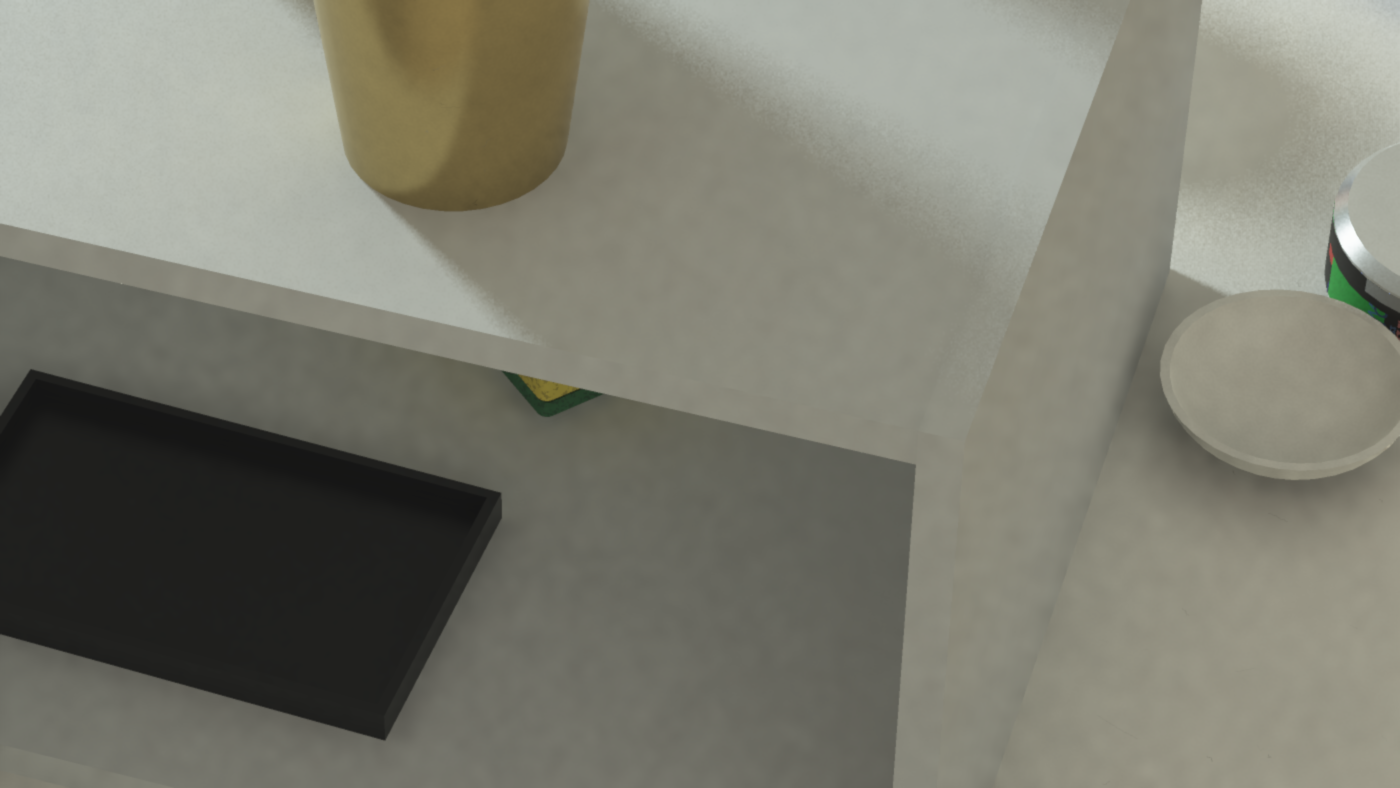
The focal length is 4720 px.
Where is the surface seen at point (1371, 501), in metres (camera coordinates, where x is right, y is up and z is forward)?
(0.207, -0.033, 1.456)

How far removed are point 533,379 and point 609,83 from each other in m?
0.215

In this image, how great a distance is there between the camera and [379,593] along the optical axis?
1.401 meters

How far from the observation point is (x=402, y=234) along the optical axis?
1209mm

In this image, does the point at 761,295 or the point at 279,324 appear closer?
the point at 761,295

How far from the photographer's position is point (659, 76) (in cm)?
125.5

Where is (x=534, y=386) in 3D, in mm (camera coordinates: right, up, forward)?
(-51, 2, 1453)

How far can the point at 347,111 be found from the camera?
1206 millimetres

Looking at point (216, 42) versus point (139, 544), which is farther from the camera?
point (139, 544)

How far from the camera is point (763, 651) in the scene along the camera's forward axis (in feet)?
4.564

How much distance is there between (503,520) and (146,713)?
12.8 centimetres

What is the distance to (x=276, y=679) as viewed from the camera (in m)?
1.365

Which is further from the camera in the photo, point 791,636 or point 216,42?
point 791,636

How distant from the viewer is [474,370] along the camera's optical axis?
147.3cm

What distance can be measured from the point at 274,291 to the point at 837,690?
262 millimetres

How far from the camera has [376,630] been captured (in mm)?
1390

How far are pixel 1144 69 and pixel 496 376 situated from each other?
24.4 centimetres
